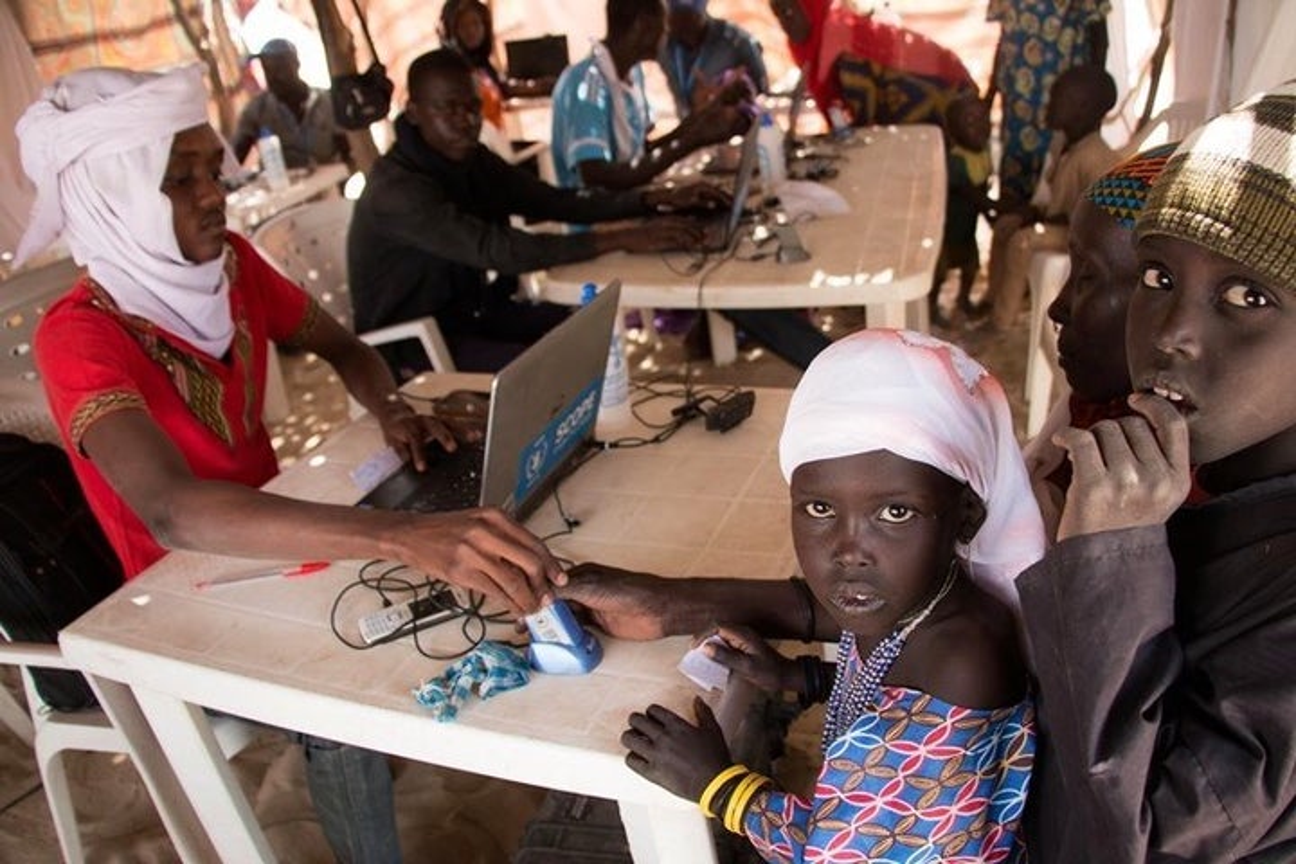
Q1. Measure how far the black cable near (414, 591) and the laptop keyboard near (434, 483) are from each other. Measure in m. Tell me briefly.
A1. Somewhere around 0.25m.

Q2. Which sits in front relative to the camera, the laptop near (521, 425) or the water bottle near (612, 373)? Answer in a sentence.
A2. That would be the laptop.

